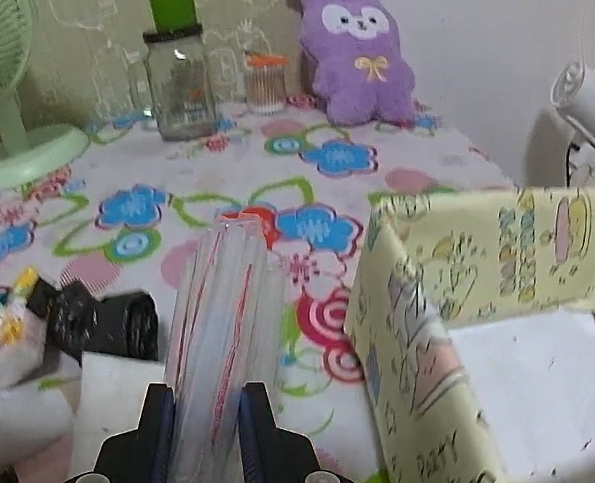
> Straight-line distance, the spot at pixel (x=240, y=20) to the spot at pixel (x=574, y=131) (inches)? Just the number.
26.9
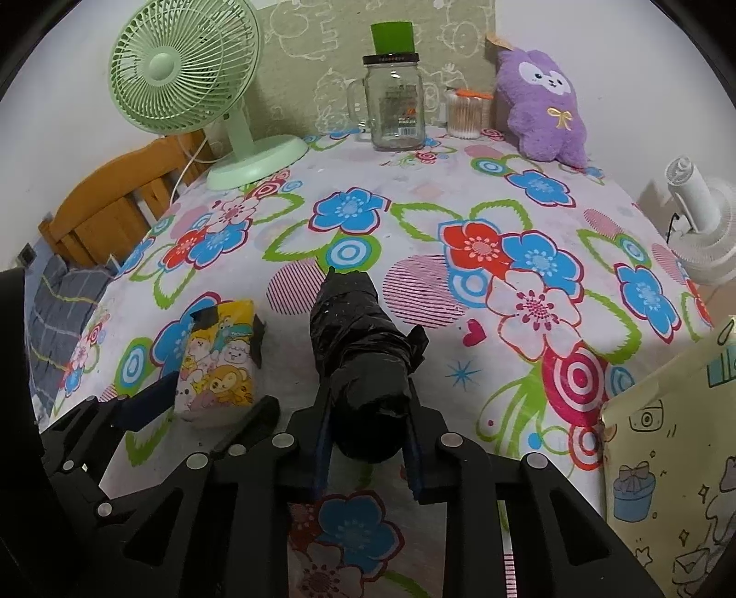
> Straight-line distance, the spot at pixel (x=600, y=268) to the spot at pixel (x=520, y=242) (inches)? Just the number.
3.1
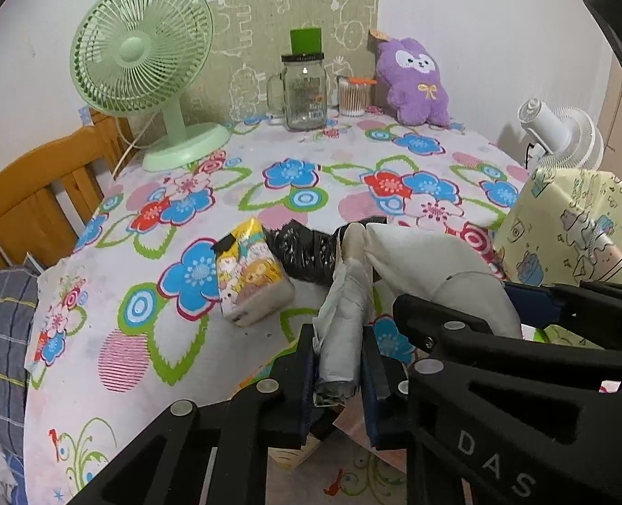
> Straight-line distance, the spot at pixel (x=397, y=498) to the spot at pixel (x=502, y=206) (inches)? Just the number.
12.7
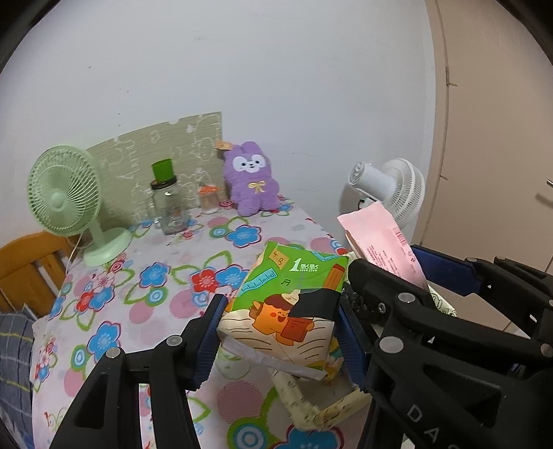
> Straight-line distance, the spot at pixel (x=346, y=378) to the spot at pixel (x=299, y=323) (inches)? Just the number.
7.3
